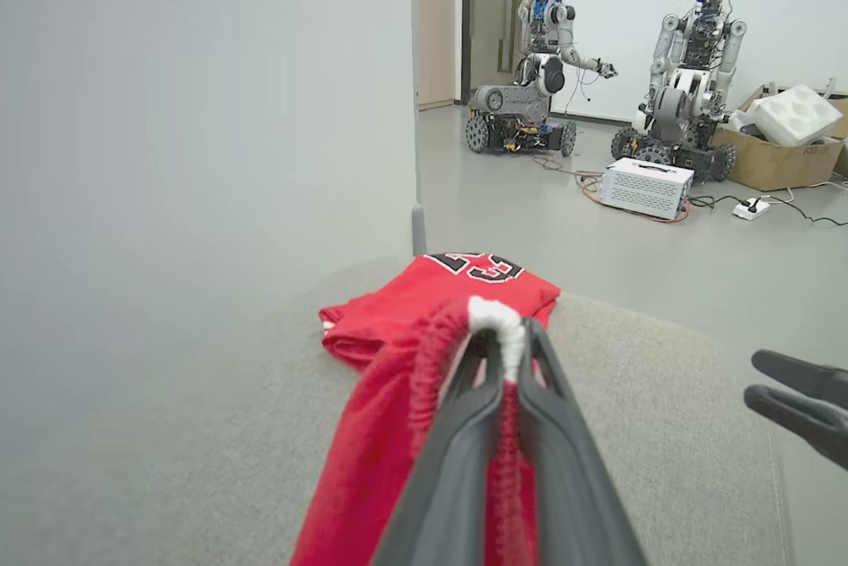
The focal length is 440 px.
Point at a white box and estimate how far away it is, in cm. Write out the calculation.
Location: (644, 185)
Edge pixels: (603, 179), (685, 196)
Size in the image = sqrt((685 - 603)^2 + (196 - 179)^2) = 84 px
Real size ≈ 32.6 cm
Depth = focal length * real size / size in the image = 440 * 32.6 / 84 = 170.8 cm
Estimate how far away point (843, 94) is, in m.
2.437
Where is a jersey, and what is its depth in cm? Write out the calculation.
Location: (444, 277)
Edge pixels: (325, 328), (538, 277)
Size in the image = sqrt((538 - 325)^2 + (328 - 277)^2) = 219 px
Real size ≈ 23.0 cm
Depth = focal length * real size / size in the image = 440 * 23.0 / 219 = 46.2 cm
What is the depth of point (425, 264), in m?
0.461
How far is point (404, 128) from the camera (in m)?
0.987
